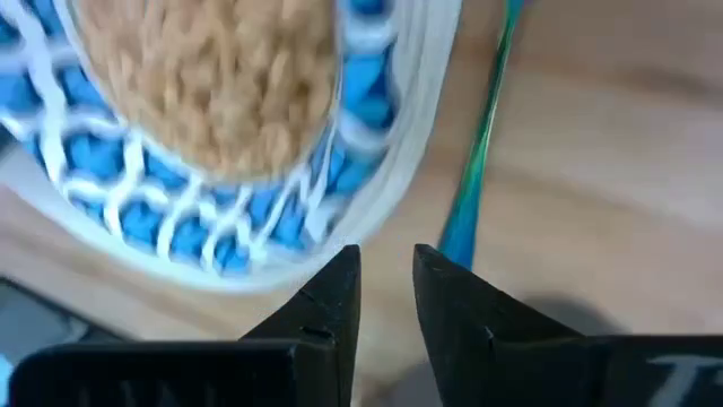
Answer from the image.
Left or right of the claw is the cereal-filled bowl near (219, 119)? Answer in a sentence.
To line up with the cereal-filled bowl near (219, 119), the gripper must shift left.

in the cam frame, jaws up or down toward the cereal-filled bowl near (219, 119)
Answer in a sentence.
In the camera picture, the vertical way to aim at the cereal-filled bowl near (219, 119) is up.

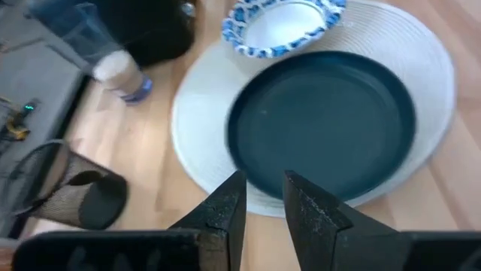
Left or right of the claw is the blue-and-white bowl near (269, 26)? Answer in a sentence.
To line up with the blue-and-white bowl near (269, 26), the gripper must shift right.

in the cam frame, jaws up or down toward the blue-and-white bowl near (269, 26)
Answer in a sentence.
In the camera picture, the vertical way to aim at the blue-and-white bowl near (269, 26) is up.

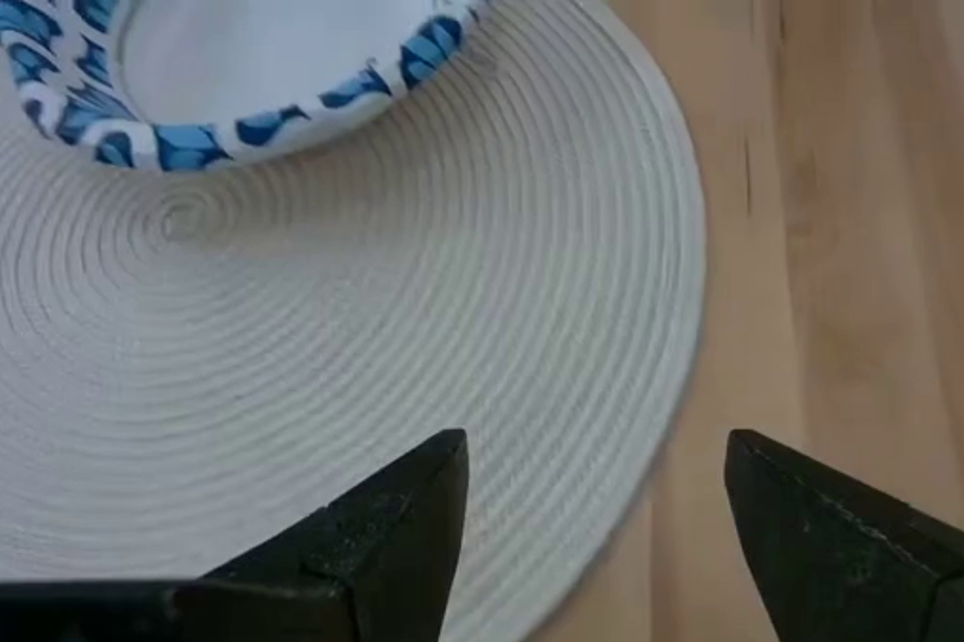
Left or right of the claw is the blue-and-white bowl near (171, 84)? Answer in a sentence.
To line up with the blue-and-white bowl near (171, 84), the gripper must shift left.

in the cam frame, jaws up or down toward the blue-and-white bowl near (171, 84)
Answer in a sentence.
In the camera picture, the vertical way to aim at the blue-and-white bowl near (171, 84) is up.

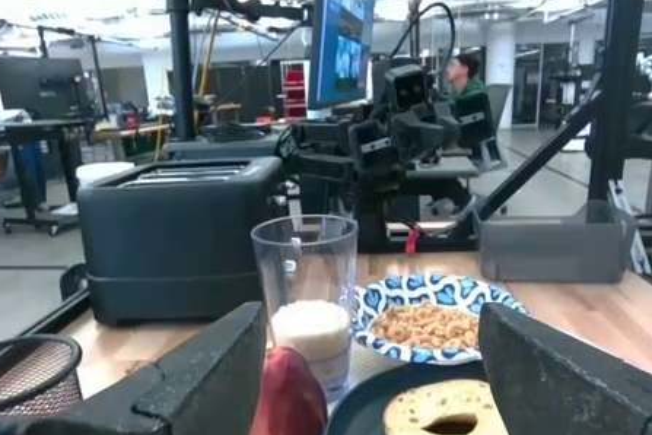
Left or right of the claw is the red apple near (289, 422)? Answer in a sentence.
To line up with the red apple near (289, 422), the gripper must shift left.

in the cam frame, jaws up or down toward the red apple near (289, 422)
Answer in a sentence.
In the camera picture, the vertical way to aim at the red apple near (289, 422) is down.

